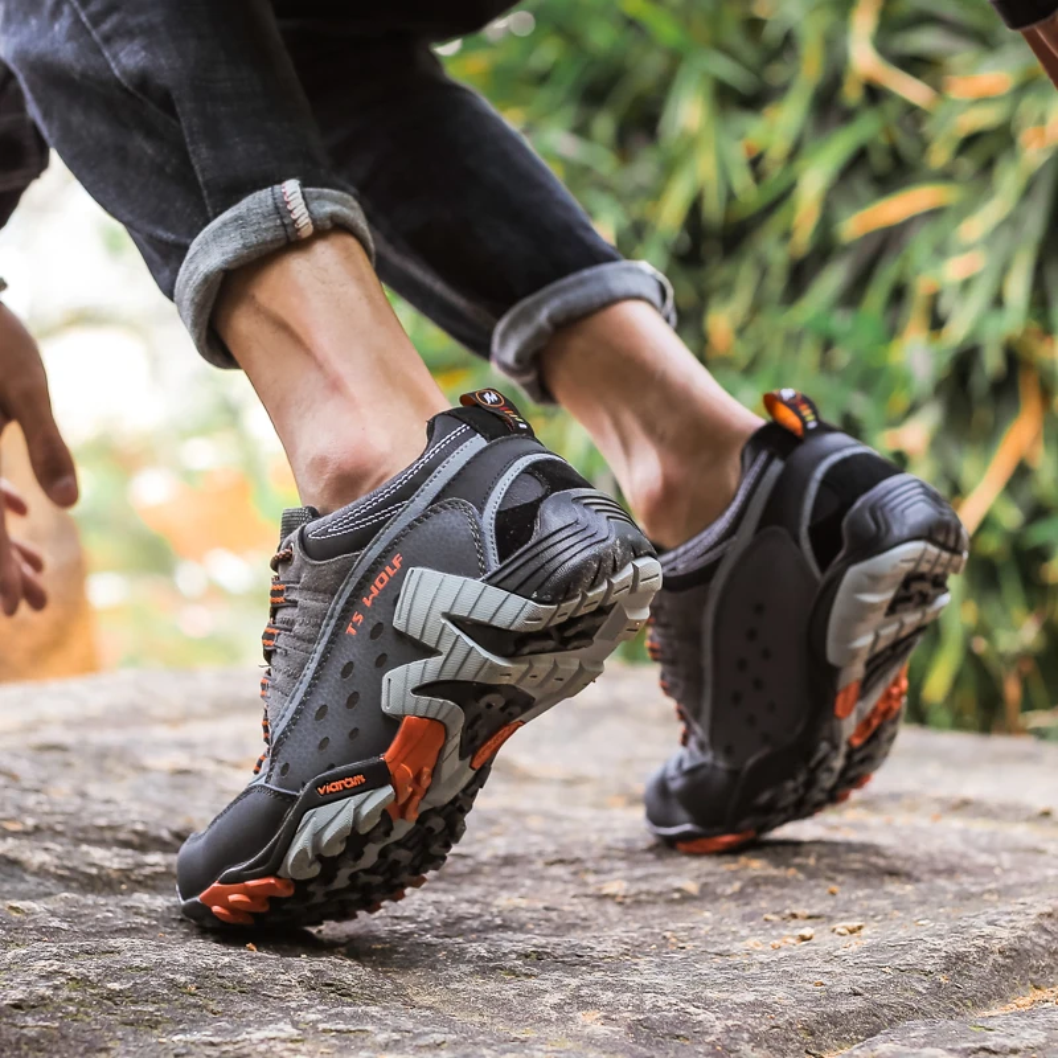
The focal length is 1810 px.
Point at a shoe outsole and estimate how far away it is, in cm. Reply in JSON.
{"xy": [427, 746], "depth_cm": 81.7}
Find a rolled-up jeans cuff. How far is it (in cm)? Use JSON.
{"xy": [253, 244], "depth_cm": 85.9}
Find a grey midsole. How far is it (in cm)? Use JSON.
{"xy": [472, 665], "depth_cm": 80.0}
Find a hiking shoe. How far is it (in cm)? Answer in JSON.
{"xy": [415, 667], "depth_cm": 81.1}
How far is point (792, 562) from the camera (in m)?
1.015
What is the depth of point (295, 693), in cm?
85.3
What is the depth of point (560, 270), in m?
1.073
